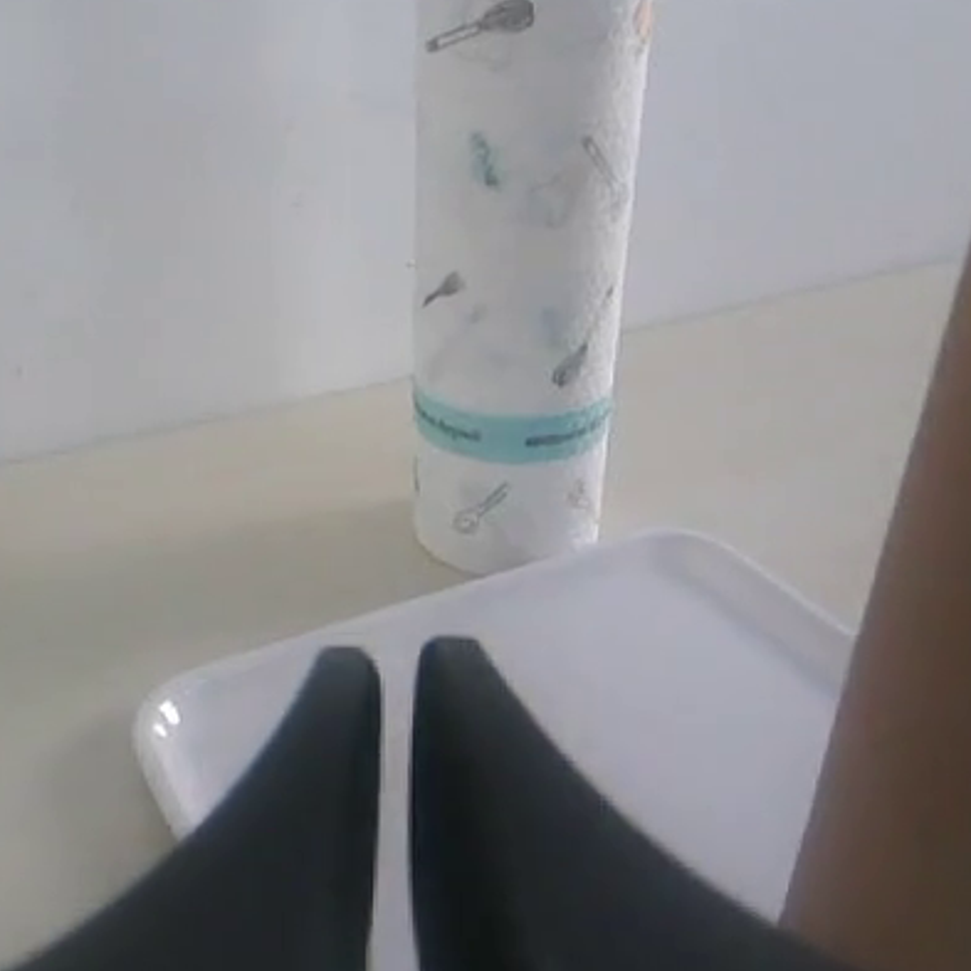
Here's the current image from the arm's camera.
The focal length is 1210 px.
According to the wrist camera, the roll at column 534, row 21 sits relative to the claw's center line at 2.6 inches up.
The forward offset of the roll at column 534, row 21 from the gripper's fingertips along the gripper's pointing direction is 12.6 inches.
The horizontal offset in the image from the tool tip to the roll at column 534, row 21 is 1.7 inches right.
